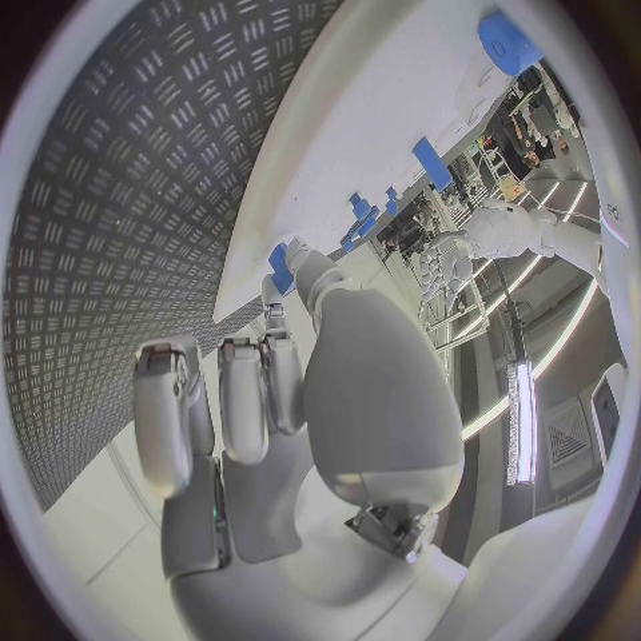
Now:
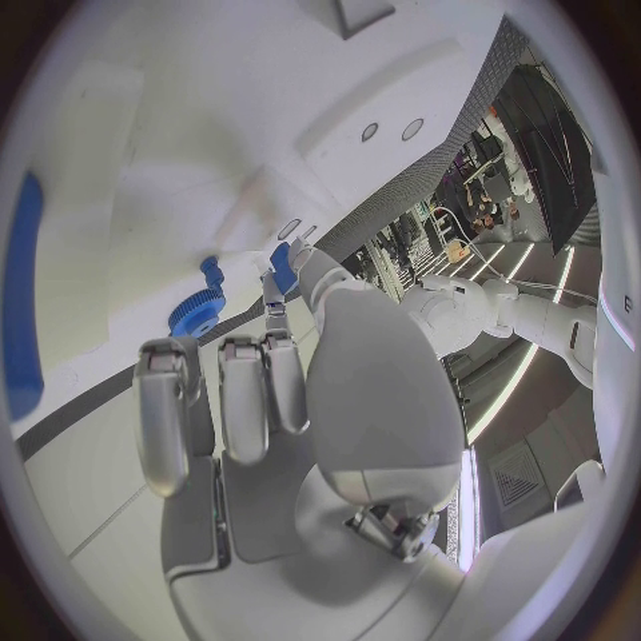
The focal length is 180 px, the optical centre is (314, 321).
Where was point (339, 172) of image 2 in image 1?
[442, 146]
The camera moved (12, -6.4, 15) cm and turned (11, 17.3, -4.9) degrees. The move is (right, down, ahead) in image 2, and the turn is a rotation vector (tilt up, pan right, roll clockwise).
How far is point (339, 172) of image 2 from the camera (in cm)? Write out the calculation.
In image 1: (442, 146)
Lens distortion: too large to triangulate
Depth ≈ 11.5 cm
